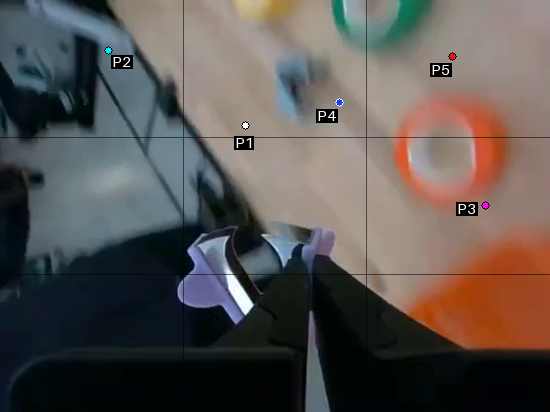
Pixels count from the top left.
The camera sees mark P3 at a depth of 24 centimetres.
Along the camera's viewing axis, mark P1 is 40 centimetres out.
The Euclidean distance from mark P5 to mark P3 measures 10 centimetres.
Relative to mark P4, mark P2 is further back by 31 centimetres.
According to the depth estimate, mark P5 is 24 centimetres from the camera.
